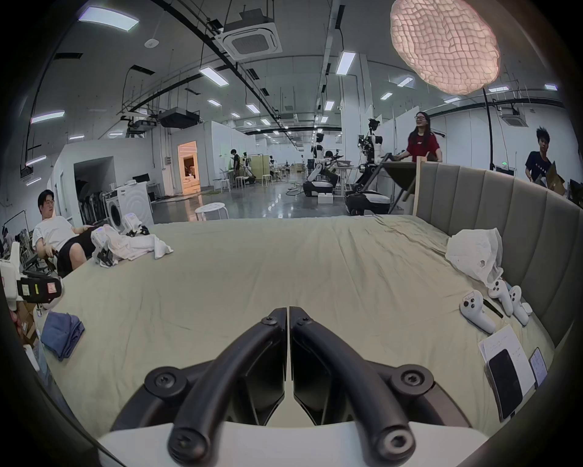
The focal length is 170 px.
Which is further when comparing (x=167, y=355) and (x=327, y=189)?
(x=327, y=189)

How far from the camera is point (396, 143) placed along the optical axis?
2578mm

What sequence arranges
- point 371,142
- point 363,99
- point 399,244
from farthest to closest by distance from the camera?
point 363,99 > point 371,142 > point 399,244

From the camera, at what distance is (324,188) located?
380.8 centimetres

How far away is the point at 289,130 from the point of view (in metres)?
6.266

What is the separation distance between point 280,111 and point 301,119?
3.259ft

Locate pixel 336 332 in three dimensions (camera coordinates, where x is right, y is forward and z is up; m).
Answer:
(0.088, 0.297, -0.193)

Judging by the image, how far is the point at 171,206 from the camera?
15.024ft

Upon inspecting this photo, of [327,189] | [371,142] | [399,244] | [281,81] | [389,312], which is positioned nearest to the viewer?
[389,312]

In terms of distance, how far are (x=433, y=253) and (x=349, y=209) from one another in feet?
6.934

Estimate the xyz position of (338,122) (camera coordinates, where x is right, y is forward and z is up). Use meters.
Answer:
(1.917, 5.976, 4.520)

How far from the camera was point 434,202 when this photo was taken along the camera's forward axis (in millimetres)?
732

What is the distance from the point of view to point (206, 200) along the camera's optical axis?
4.714m

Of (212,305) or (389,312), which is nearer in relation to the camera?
(389,312)

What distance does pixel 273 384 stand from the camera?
0.072 meters

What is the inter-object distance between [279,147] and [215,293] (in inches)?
277.50

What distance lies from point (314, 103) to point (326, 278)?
7927mm

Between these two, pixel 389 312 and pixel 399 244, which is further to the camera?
pixel 399 244

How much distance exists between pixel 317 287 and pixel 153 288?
0.488m

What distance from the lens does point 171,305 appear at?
1.153 ft

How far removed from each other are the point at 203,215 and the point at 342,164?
3.431 metres

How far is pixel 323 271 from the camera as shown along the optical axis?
0.492 metres

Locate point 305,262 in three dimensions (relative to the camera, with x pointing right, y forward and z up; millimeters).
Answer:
(46, 546, -91)
